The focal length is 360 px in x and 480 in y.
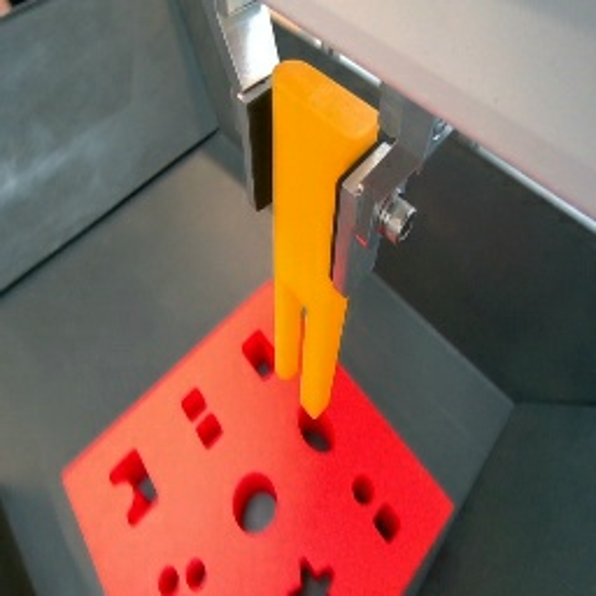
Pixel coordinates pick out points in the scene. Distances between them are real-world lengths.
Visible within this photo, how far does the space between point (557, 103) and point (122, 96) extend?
56.0 cm

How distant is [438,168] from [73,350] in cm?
41.7

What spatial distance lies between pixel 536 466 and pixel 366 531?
158mm

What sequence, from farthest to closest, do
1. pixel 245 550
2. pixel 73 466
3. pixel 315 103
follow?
pixel 73 466 → pixel 245 550 → pixel 315 103

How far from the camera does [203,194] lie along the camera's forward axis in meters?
0.514

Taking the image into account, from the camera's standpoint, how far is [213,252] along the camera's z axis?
1.536ft

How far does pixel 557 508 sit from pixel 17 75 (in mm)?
662

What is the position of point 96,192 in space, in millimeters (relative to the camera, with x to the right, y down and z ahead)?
(-264, -108, 489)

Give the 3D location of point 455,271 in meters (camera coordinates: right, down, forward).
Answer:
(0.167, -0.020, 0.368)

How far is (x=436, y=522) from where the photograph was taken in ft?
0.927

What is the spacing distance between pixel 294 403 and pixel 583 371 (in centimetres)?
25.2

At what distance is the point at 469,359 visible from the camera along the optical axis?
0.394m

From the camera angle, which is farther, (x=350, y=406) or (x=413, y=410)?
(x=413, y=410)

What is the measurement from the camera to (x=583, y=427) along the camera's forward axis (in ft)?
1.007

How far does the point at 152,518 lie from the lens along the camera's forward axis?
28.7cm

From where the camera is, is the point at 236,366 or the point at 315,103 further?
the point at 236,366

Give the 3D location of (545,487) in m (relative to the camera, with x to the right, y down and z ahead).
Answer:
(0.207, 0.116, 0.292)

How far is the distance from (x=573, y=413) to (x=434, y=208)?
186mm

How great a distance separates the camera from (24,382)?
395 mm

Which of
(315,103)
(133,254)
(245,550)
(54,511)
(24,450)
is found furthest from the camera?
(133,254)

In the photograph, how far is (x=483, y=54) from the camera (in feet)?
0.198

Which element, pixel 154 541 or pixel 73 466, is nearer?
pixel 154 541

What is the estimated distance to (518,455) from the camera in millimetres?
328
